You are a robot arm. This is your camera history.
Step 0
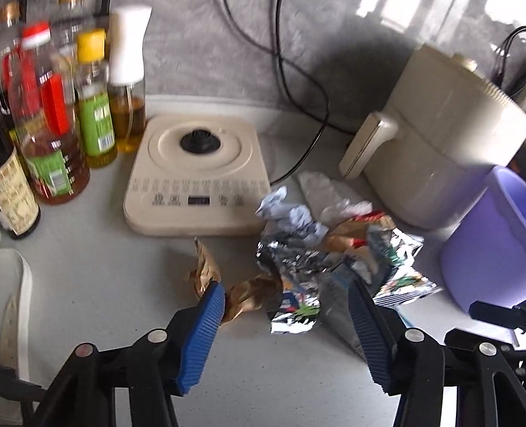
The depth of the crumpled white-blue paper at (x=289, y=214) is 252 millimetres.
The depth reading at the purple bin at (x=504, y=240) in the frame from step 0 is 204 millimetres.
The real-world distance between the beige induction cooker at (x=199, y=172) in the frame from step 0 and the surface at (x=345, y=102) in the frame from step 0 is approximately 300 millimetres.
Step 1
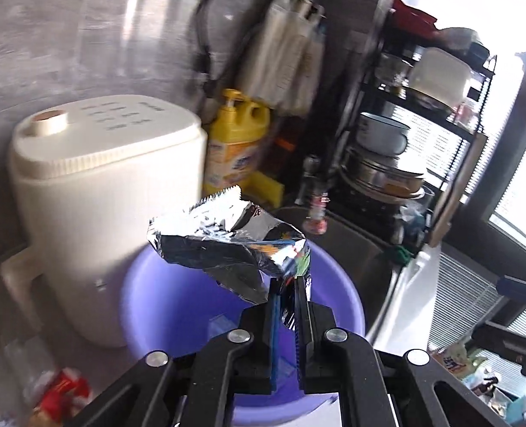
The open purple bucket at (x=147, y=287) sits 199 millimetres from the camera.
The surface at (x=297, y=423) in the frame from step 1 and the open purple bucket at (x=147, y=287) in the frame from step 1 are 236 millimetres apart.
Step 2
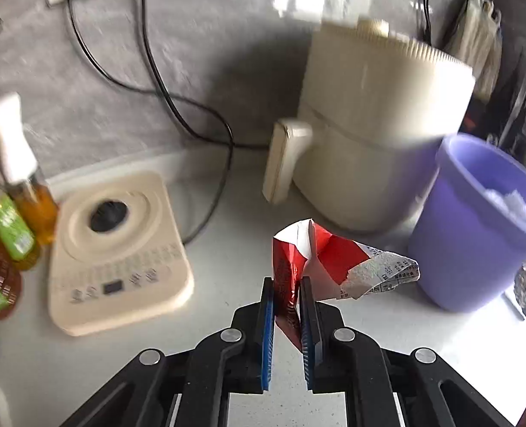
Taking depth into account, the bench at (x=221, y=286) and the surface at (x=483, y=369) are 336 millimetres apart.
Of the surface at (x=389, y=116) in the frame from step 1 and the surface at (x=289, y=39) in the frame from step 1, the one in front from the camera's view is the surface at (x=289, y=39) in the frame from step 1.
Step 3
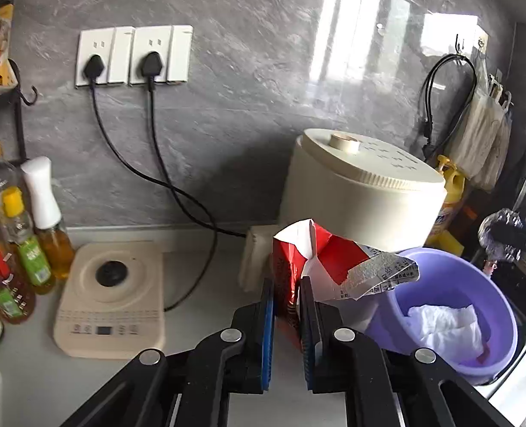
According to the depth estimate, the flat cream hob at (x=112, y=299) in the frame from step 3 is 329 millimetres from the camera.
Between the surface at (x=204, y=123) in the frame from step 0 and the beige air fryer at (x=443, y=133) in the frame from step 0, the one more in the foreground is the beige air fryer at (x=443, y=133) in the frame from step 0.
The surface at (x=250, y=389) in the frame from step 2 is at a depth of 66 millimetres.
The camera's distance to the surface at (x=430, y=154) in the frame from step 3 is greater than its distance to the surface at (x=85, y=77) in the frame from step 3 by 218 millimetres.
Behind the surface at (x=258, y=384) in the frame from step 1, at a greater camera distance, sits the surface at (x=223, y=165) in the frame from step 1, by 469 millimetres.
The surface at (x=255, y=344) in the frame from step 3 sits 79 millimetres from the camera.
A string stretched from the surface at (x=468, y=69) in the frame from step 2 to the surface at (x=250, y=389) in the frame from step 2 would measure 361 millimetres.
